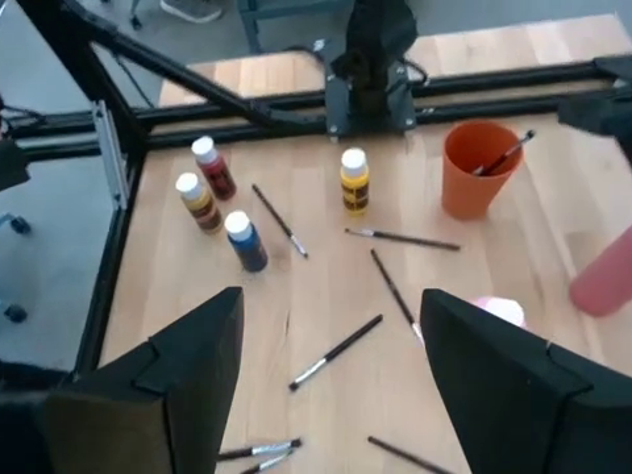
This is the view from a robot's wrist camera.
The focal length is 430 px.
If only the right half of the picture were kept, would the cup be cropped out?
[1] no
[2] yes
[1] no
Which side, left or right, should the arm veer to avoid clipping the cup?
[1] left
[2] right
[1] left
